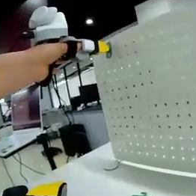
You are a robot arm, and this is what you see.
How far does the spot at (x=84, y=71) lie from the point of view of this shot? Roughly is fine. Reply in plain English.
Seen from the camera, the spot at (x=84, y=71) lies at a depth of 201 inches.

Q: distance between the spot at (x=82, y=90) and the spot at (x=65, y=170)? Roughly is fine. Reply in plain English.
The 3D distance between the spot at (x=82, y=90) and the spot at (x=65, y=170) comes to 102 inches.

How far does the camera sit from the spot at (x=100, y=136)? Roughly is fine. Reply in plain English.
The camera is separated from the spot at (x=100, y=136) by 93 inches.

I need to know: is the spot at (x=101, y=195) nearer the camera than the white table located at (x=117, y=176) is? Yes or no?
Yes

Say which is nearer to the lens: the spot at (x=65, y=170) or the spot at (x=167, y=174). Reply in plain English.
In the comparison between the spot at (x=65, y=170) and the spot at (x=167, y=174), the closer to the camera is the spot at (x=167, y=174).

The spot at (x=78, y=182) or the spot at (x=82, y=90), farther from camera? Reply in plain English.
Of the spot at (x=78, y=182) and the spot at (x=82, y=90), the one with the larger depth is the spot at (x=82, y=90).

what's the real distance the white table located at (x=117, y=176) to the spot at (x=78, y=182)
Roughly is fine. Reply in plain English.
The estimated distance from the spot at (x=78, y=182) to the white table located at (x=117, y=176) is 5 inches.

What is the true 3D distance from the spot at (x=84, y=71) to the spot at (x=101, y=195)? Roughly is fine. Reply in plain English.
The straight-line distance between the spot at (x=84, y=71) and the spot at (x=101, y=195) is 194 inches.

